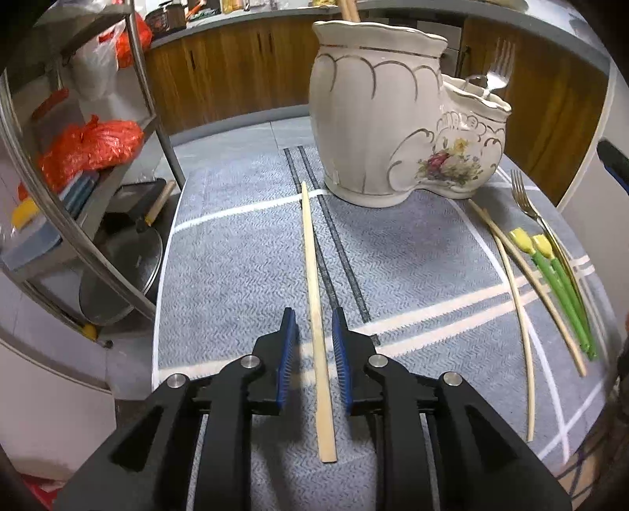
Looking at this photo, is the holder @ (x=377, y=130) farther from the camera than pixel (x=446, y=264)?
no
Report the depth value at the desk @ (x=244, y=252). Give it in millimetres.
158
Nearer to camera: pixel (x=330, y=405), or the chopstick @ (x=315, y=275)?
pixel (x=330, y=405)
How far does pixel (x=431, y=66) lie from the point of view of this shot? Give it in millimetres.
91
What is the true 3D distance from the desk @ (x=244, y=252) to the holder @ (x=377, y=130)? Give it in millimetres.
113
Distance between pixel (x=209, y=93) and the chopstick @ (x=315, y=275) please
Give it in millimetres.
1530
Looking at this photo, what's the depth of pixel (x=236, y=79)? Give it in millimetres.
1100
Who's closer to the camera, pixel (x=142, y=380) or pixel (x=209, y=93)?
pixel (x=142, y=380)
